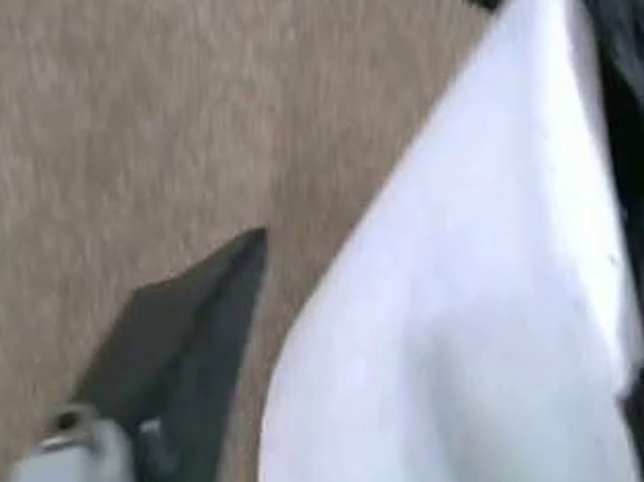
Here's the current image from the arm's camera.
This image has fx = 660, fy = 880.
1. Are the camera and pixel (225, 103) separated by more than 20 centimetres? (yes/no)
yes
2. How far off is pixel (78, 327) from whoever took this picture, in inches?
approximately 13.0 inches
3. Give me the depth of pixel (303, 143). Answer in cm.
approximately 42.3 centimetres
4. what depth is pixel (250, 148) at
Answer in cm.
approximately 40.4 centimetres
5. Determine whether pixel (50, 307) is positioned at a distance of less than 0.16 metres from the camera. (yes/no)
no
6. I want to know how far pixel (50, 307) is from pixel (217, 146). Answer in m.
approximately 0.115 metres
